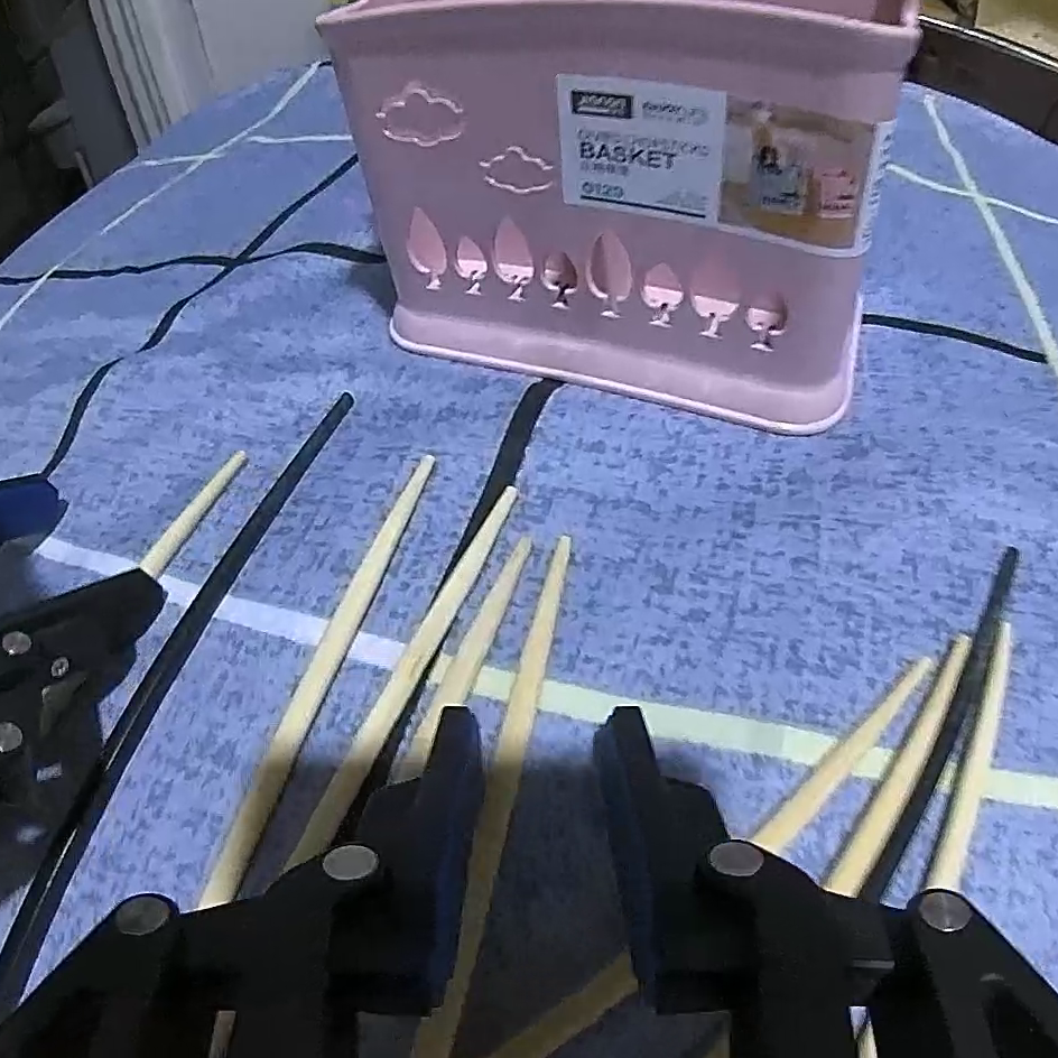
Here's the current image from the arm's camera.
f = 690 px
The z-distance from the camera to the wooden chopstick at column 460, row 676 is 14.2 centimeters.
